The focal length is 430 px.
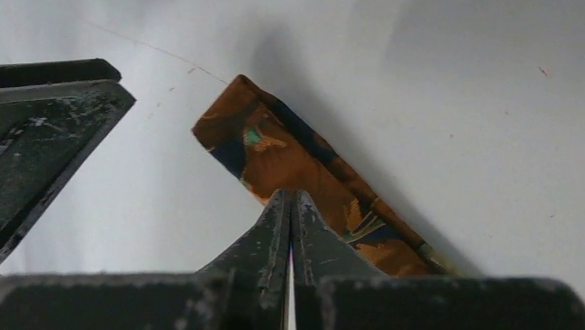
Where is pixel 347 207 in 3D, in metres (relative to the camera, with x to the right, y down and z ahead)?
(0.022, 0.017, 0.173)

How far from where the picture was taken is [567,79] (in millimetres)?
135

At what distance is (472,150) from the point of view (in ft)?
0.51

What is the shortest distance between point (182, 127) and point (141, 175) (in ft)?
0.18

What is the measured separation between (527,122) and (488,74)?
0.068 feet

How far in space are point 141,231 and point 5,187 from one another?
0.460 ft

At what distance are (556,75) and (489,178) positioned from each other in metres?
0.04

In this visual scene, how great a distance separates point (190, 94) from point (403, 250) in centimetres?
13.6

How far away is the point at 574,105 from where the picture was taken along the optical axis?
0.445 ft

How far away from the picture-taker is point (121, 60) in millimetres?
258

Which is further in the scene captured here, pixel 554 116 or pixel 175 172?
pixel 175 172

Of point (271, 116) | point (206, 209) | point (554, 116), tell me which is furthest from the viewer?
point (206, 209)

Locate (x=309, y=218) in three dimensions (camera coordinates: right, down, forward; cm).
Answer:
(0.4, 1.4, 11.2)

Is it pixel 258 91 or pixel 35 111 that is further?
pixel 258 91

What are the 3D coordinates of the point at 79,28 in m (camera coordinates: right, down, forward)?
(-0.138, -0.089, 0.275)

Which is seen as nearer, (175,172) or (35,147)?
(35,147)

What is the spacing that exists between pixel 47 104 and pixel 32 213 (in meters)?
0.04

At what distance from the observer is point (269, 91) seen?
202 millimetres

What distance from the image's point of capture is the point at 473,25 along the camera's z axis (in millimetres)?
146

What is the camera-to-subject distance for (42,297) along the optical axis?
34mm

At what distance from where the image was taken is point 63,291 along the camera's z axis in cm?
3.4

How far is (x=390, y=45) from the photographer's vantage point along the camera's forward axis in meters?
0.16

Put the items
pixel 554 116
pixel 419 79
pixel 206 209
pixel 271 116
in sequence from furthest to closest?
pixel 206 209
pixel 271 116
pixel 419 79
pixel 554 116
